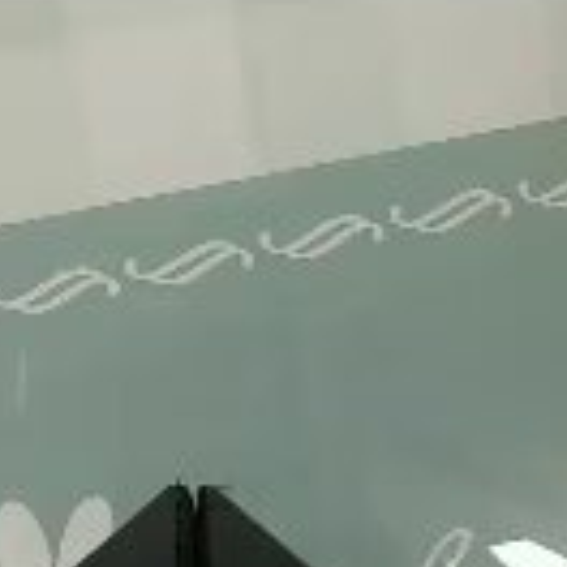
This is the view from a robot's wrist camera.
depth of the surface at (474, 457)
[m]
Answer: about 0.296 m
The surface at (186, 148) — depth (m)?
Answer: about 0.258 m
Tell me how far it is between the surface at (423, 474) and the surface at (474, 457). [m]
Answer: about 0.016 m
Distance from the surface at (126, 328) to the surface at (530, 380) (m)?
Answer: about 0.115 m
How far off is the surface at (367, 427) from the surface at (547, 315) (m)?
Answer: about 0.059 m
what depth is the surface at (530, 380) at
[m]
Answer: about 0.295 m
How far into the scene is the surface at (423, 474), counting from the camera (m)?
Answer: about 0.293 m
Depth of the surface at (126, 328) from the viewer (m)?
Answer: about 0.263 m
